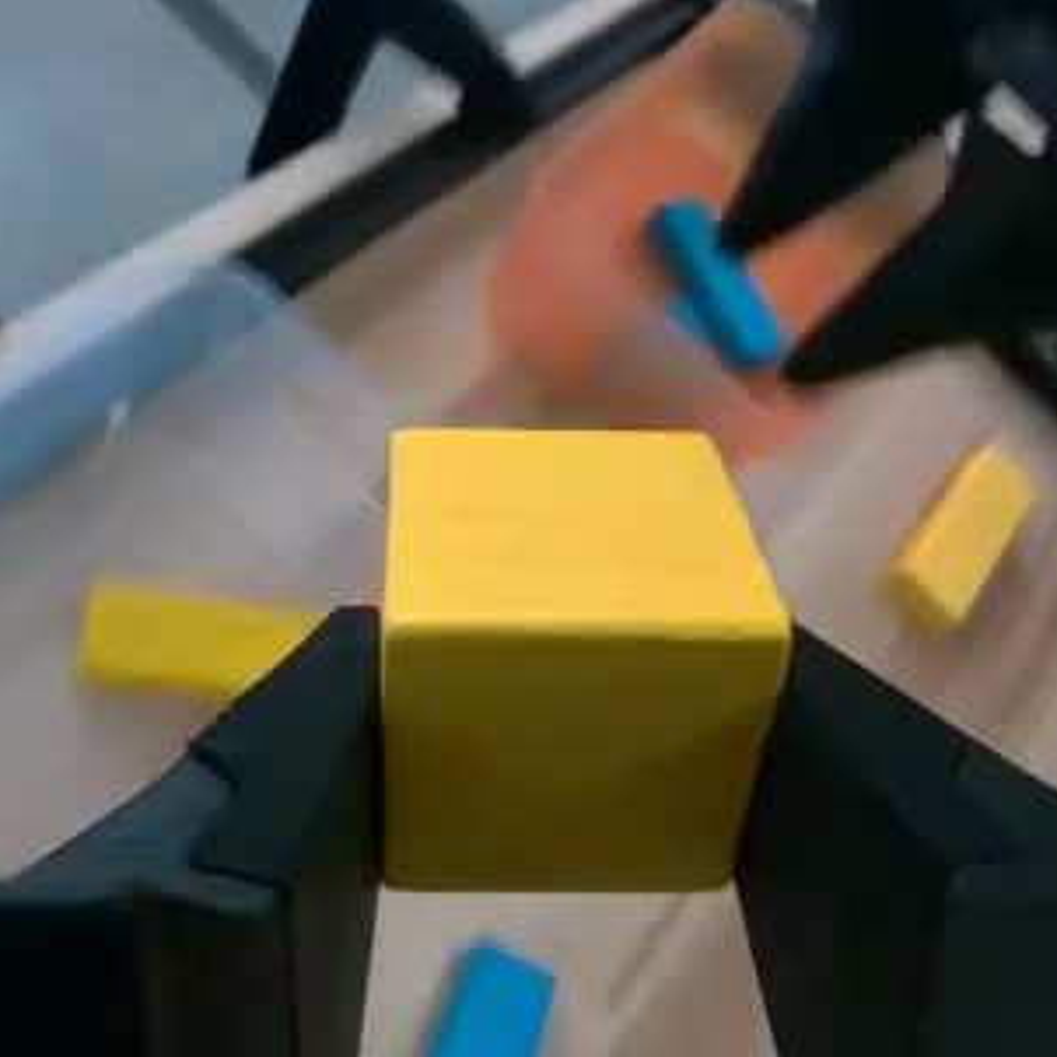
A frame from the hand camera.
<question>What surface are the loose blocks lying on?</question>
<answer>A light wood-look surface</answer>
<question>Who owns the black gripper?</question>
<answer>I can't tell from the photo who owns the gripper.</answer>
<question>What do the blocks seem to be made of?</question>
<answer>They seem to be made of painted wood.</answer>
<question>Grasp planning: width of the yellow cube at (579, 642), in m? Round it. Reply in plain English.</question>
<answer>The breadth of the yellow cube at (579, 642) is about 0.03m.</answer>
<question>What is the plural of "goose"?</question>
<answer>Geese</answer>
